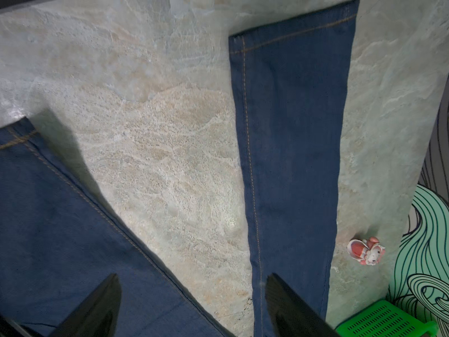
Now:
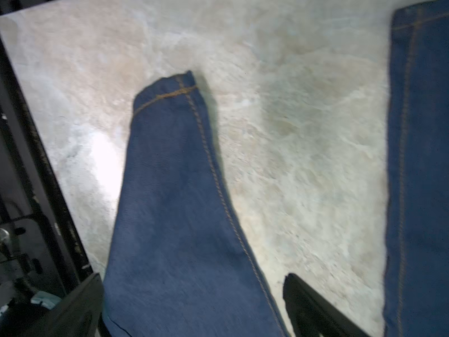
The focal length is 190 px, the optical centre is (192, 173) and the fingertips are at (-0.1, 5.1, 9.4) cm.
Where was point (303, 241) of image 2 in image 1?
[189, 232]
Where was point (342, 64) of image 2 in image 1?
[199, 97]
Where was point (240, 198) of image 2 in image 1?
[130, 212]
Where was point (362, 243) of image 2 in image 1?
[233, 224]
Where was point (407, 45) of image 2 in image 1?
[242, 68]
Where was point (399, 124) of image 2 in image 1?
[244, 130]
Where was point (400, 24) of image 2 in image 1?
[233, 50]
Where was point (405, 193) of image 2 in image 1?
[255, 180]
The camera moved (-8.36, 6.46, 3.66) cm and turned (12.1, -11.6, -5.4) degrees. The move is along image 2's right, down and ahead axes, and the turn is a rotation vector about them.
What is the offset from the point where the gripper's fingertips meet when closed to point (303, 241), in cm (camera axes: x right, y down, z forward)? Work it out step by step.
Match in image 1: (189, 232)
Lens distortion: small
With the camera's turn undone = (189, 232) rotated by (-12.1, 11.6, 5.4) degrees = (221, 283)
Shift in x = 221 - 303 = -82 px
Pixels from centre = 221 - 192 = 29 px
Depth = (focal length * move right - pixels from centre * move ahead) / shift = (190 * (-8.36) - 29 * 3.66) / (-82) = (-1588.4 - 106.14) / (-82) = -1694.54 / (-82) = 20.7 cm
Right of the camera ~ 12.2 cm
Down from the camera ~ 7.0 cm
From the fingertips = (right, down, depth) - fingertips = (12.2, 7.0, 20.7) - (-0.1, 5.1, 9.4) = (12.3, 1.9, 11.3) cm
Would the fingertips close on that exact spot? no
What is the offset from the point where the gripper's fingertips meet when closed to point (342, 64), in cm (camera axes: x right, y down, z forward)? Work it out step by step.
Match in image 1: (199, 97)
Lens distortion: small
With the camera's turn undone = (199, 97) rotated by (-12.1, 11.6, 5.4) degrees = (242, 142)
Shift in x = 242 - 342 = -100 px
Pixels from centre = 242 - 192 = 50 px
Depth = (focal length * move right - pixels from centre * move ahead) / shift = (190 * (-8.36) - 50 * 3.66) / (-100) = (-1588.4 - 183) / (-100) = -1771.4 / (-100) = 17.7 cm
Right of the camera ~ 14.0 cm
Down from the camera ~ -9.5 cm
From the fingertips = (right, down, depth) - fingertips = (14.0, -9.5, 17.7) - (-0.1, 5.1, 9.4) = (14.1, -14.6, 8.3) cm
Would the fingertips close on that exact spot? no
